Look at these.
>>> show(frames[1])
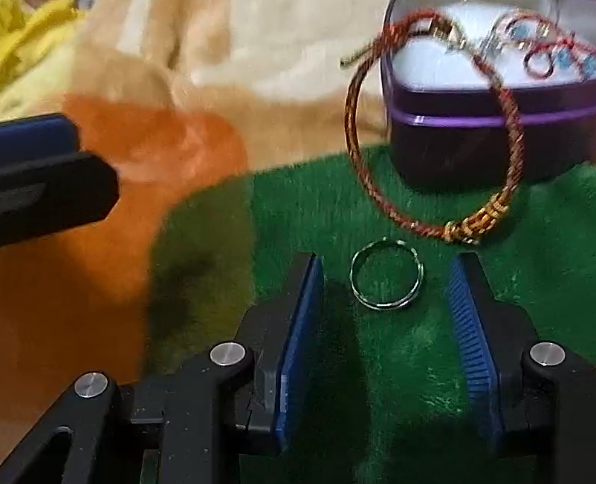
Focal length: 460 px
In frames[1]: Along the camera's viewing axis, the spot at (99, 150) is 0.180m out.
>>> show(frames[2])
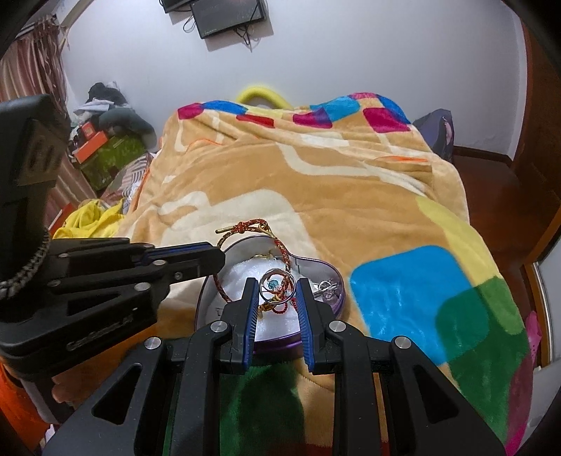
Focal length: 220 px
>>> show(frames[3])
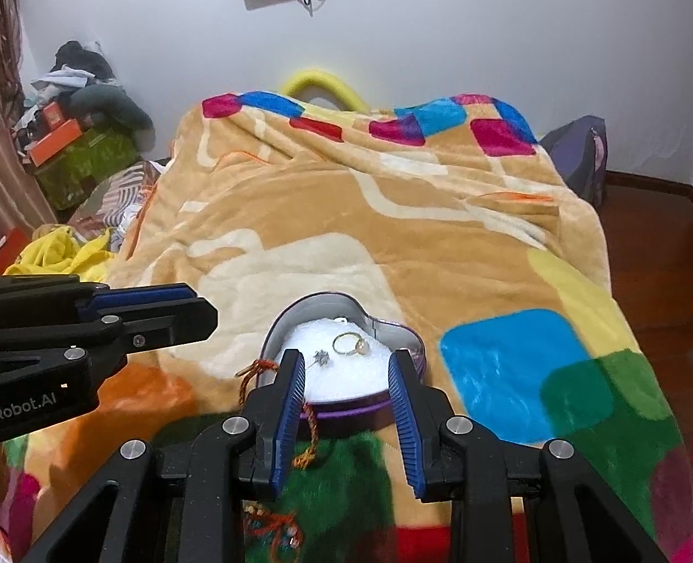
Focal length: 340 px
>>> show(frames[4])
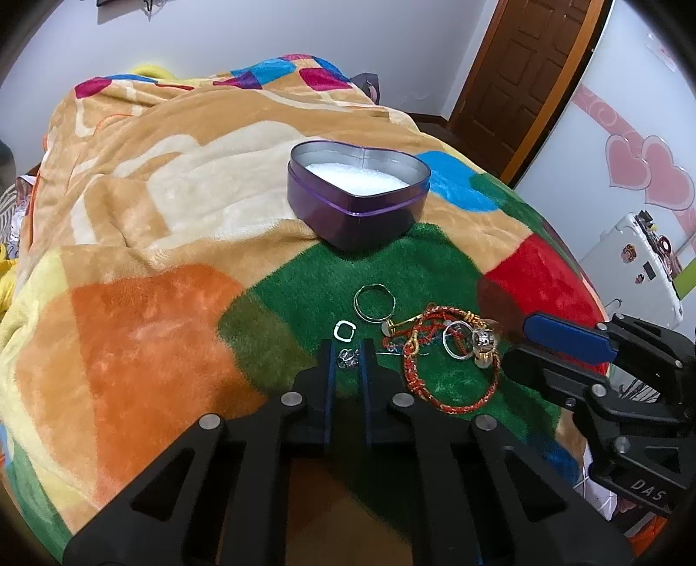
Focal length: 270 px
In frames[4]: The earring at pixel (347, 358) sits 0.119m from the camera.
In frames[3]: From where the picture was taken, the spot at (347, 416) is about 0.171m away.
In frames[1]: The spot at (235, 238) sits 0.154m from the camera.
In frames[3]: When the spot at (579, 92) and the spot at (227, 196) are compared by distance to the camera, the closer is the spot at (227, 196).
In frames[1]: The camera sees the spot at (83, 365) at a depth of 0.130m.
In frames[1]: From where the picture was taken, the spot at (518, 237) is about 0.122m away.
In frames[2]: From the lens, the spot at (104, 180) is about 1.266m away.
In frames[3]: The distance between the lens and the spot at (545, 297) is 0.235m.
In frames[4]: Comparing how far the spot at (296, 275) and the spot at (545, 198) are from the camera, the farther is the spot at (545, 198).
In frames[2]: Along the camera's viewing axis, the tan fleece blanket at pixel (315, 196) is 0.236m out.
